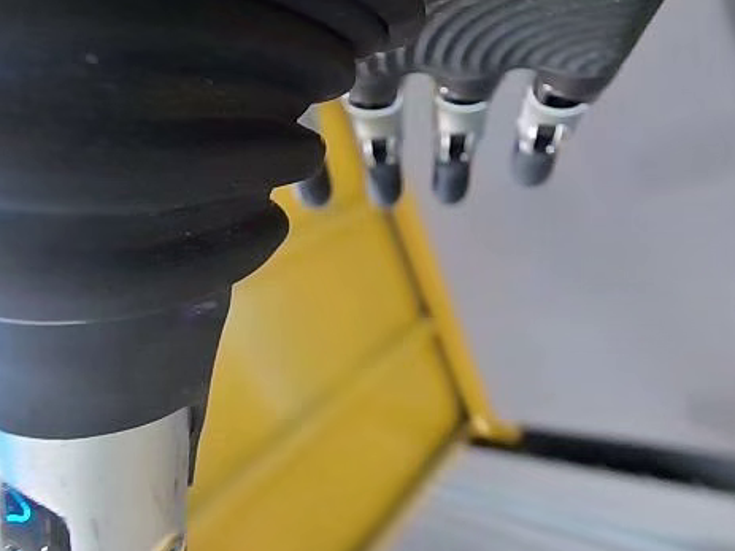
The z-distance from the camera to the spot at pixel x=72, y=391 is 54 mm.
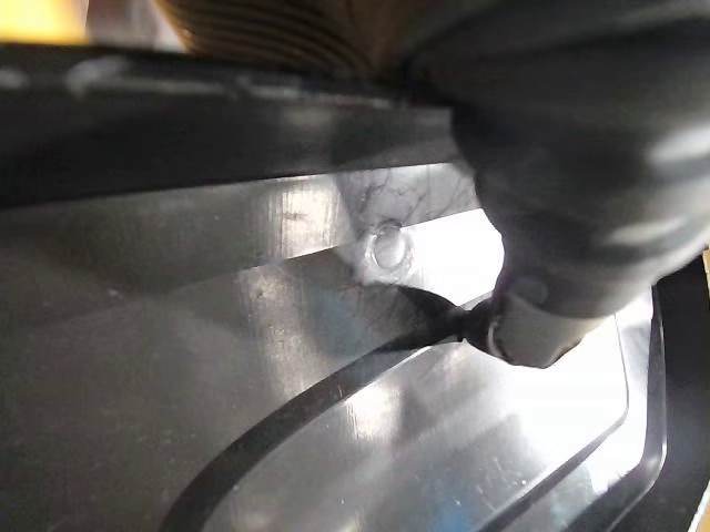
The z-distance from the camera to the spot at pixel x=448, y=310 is 103 mm.
